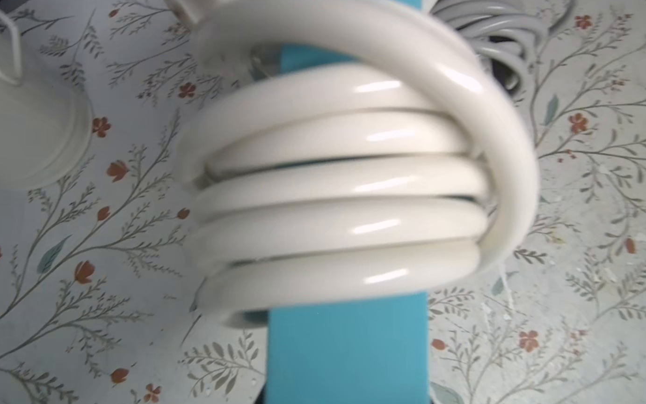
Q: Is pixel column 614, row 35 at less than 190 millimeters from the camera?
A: nope
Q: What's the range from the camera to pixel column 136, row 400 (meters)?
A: approx. 0.217 meters
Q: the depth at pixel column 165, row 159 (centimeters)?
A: approx. 25.1 centimeters
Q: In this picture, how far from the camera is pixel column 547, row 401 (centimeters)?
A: approx. 19.8 centimeters
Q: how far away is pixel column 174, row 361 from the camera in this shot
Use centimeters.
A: approx. 22.0 centimeters
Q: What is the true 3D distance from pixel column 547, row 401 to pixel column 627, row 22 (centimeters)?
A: approx. 28.8 centimeters
